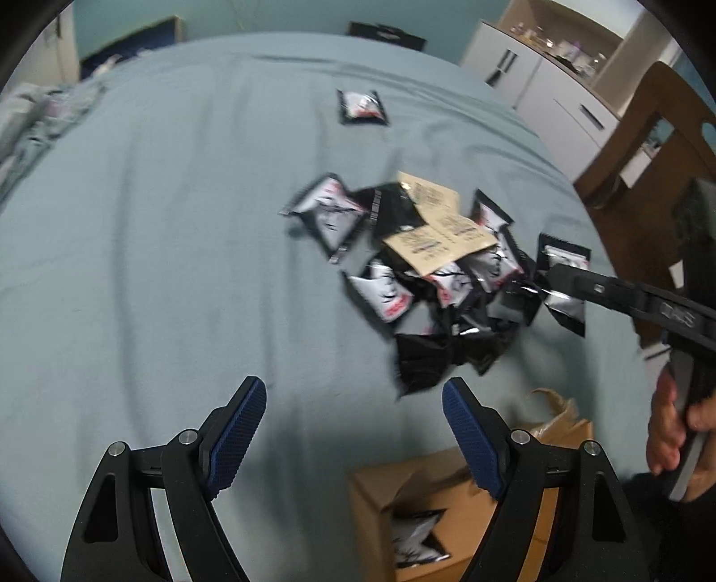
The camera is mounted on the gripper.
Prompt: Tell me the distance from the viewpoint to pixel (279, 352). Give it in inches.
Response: Estimated at 7.2 in.

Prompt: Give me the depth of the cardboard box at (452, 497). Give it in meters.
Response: Maybe 0.145 m.

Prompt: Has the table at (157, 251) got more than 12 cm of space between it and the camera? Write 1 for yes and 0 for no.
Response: 1

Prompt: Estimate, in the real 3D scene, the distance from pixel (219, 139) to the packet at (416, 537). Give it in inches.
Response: Approximately 16.0 in.

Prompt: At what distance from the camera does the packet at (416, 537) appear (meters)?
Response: 0.135 m, roughly.

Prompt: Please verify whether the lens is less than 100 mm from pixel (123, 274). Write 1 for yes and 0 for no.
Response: 0

